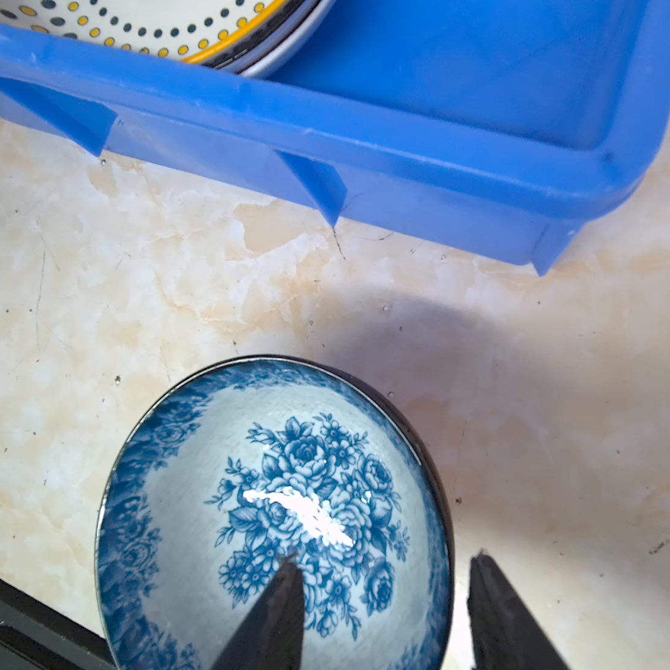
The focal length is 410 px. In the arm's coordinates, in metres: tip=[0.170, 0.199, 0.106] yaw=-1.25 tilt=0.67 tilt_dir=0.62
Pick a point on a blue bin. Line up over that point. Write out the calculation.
Blue bin: pixel (395, 123)
Where the gripper would land: (412, 526)
Error right in the image ≈ 0.006 m (measured parallel to the ground, though from here the point appears left of the landing spot)
Error up in the image ≈ 0.103 m
Image right, in the arm's axes = (cos(yaw), sin(yaw)) = (cos(-1.25), sin(-1.25)) = (0.315, -0.949)
Image up, in the arm's axes = (-sin(yaw), cos(yaw)) = (0.949, 0.315)
Move = error right × image right + error up × image up = 0.006 × (0.315, -0.949) + 0.103 × (0.949, 0.315) = (0.100, 0.027) m
Target = tip + move = (0.170, 0.199) + (0.100, 0.027) = (0.270, 0.226) m
Length of the move = √(0.100² + 0.027²) = 0.104 m
Lined up already (within 0.02 m)? 0.104 ≥ 0.02, so no
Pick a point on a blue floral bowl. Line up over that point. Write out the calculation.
Blue floral bowl: pixel (273, 462)
Where the gripper would land: (412, 526)
Error right in the image ≈ -0.058 m
Error up in the image ≈ 0.018 m
Image right, in the arm's axes = (cos(yaw), sin(yaw)) = (cos(-1.25), sin(-1.25)) = (0.315, -0.949)
Image up, in the arm's axes = (-sin(yaw), cos(yaw)) = (0.949, 0.315)
Move = error right × image right + error up × image up = -0.058 × (0.315, -0.949) + 0.018 × (0.949, 0.315) = (-0.001, 0.061) m
Target = tip + move = (0.170, 0.199) + (-0.001, 0.061) = (0.169, 0.260) m
Length of the move = √((-0.001)² + 0.061²) = 0.061 m
Lined up already (within 0.02 m)? 0.061 ≥ 0.02, so no
